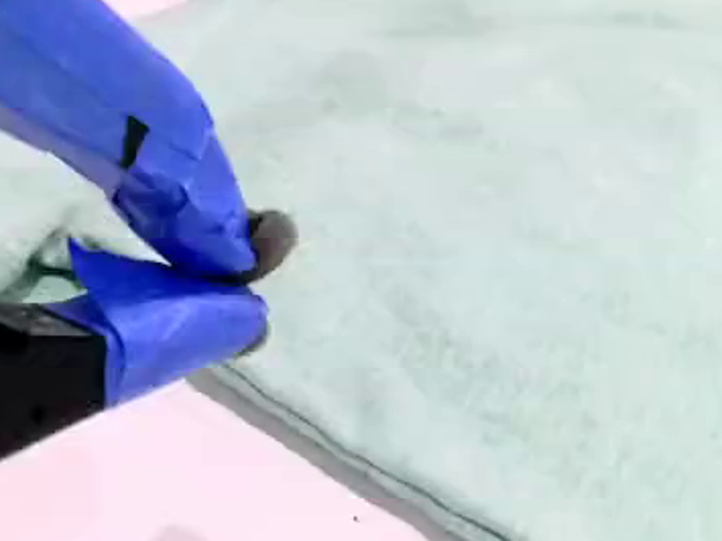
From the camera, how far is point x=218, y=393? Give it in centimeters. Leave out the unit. 16.4
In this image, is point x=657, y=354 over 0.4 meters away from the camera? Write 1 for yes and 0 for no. 0
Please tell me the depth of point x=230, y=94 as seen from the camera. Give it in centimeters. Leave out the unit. 25.7
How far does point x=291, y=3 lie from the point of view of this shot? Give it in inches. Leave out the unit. 12.0
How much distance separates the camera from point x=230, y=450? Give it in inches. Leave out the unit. 6.1
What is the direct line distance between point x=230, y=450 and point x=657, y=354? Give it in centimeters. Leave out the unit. 8.3
